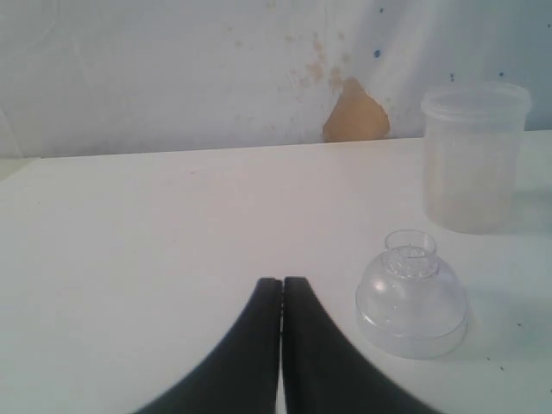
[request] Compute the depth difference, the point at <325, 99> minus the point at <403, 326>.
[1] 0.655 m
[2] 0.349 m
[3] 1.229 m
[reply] [2]
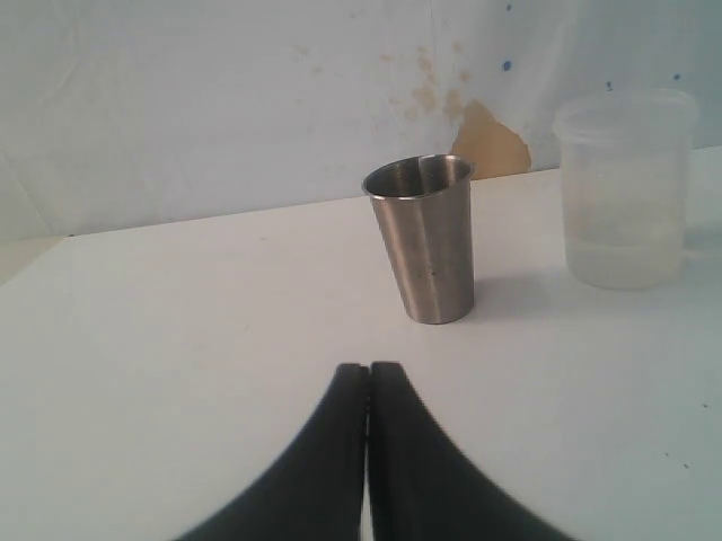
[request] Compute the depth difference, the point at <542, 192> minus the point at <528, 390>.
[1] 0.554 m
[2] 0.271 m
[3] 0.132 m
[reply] [2]
